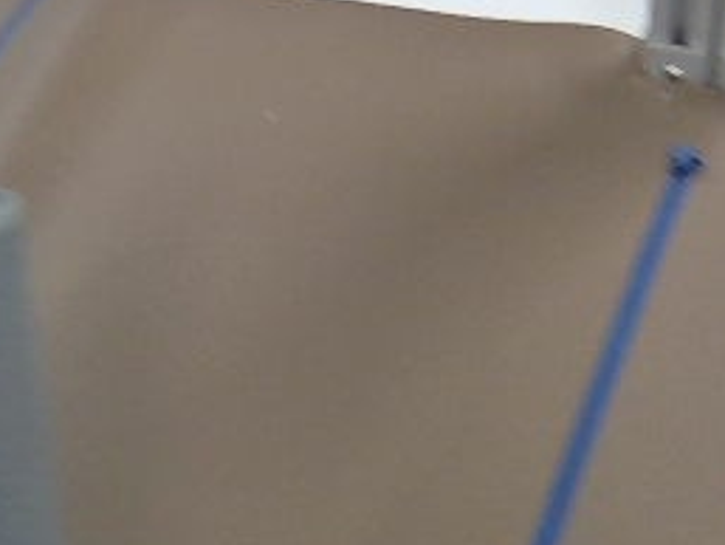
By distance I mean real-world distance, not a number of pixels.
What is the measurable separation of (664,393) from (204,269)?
0.218m

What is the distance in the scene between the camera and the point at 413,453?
54.0 centimetres

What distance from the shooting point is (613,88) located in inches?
25.53

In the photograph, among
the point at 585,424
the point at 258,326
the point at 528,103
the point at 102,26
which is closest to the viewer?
the point at 585,424

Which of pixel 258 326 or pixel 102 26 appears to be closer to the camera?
pixel 258 326

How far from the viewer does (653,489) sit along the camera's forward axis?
514 mm

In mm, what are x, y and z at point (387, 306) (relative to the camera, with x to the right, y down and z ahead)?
(11, 15, 588)

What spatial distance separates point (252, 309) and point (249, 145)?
0.107 m

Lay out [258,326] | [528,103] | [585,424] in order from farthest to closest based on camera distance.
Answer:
[528,103], [258,326], [585,424]

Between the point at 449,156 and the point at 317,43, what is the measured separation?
0.117 m

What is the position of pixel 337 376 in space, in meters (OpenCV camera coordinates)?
(-0.011, 0.045, 0.569)

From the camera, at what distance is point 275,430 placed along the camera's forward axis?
557 mm

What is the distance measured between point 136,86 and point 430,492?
0.995 feet

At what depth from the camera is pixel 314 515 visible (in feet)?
1.734

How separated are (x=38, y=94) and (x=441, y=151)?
23.6cm

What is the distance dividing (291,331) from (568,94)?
0.187m

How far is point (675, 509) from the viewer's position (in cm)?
50.8

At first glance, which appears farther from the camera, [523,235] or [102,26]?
[102,26]

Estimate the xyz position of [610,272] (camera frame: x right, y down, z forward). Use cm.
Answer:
(10.8, 0.0, 58.0)

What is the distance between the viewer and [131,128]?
0.688 metres

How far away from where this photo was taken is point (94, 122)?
69.5cm

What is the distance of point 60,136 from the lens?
2.273ft
